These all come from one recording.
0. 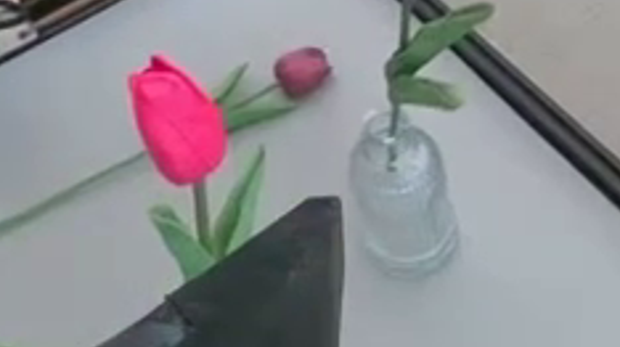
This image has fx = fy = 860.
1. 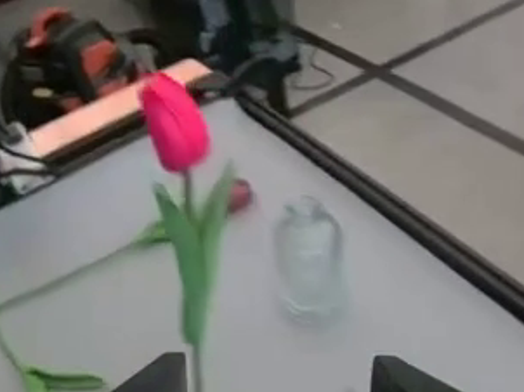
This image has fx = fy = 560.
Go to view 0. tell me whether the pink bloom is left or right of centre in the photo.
left
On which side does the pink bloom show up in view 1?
left
